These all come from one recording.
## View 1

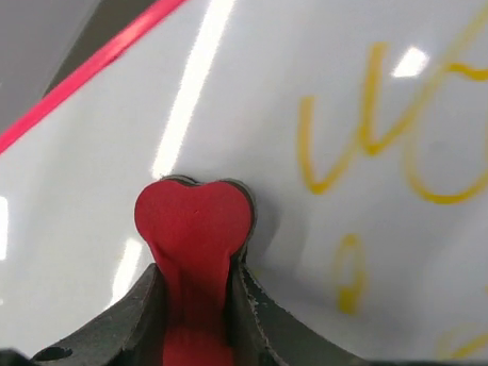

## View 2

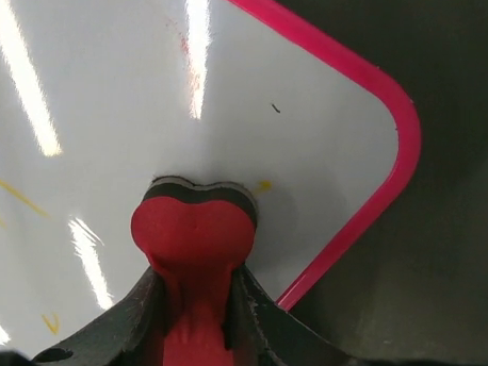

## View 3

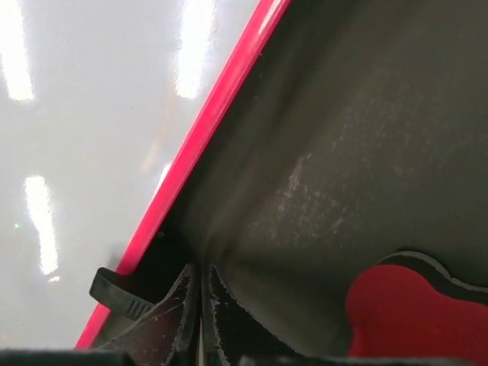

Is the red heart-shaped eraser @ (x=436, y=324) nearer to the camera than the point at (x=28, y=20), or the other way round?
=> The red heart-shaped eraser @ (x=436, y=324).
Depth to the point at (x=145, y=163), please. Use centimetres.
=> 12.9 cm.
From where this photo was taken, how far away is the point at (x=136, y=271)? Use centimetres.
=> 14.6 cm.
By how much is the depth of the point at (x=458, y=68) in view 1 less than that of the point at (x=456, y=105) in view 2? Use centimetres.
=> 2.3 cm.
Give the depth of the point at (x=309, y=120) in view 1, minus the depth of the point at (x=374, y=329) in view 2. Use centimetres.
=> -3.3 cm.
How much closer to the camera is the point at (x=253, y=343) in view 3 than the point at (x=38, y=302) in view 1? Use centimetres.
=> 9.6 cm.
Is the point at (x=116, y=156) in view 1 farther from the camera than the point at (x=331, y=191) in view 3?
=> Yes.
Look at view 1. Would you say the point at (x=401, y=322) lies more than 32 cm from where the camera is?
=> No.
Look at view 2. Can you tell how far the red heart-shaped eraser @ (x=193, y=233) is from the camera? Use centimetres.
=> 13.3 cm.
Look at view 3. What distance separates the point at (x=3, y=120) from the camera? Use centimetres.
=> 13.7 cm.
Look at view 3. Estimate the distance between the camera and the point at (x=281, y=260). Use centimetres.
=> 14.0 cm.
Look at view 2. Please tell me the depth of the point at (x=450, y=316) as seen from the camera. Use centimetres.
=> 14.8 cm.
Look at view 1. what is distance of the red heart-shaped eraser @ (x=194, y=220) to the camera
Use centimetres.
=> 13.0 cm.
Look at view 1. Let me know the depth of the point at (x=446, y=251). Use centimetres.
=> 12.7 cm.
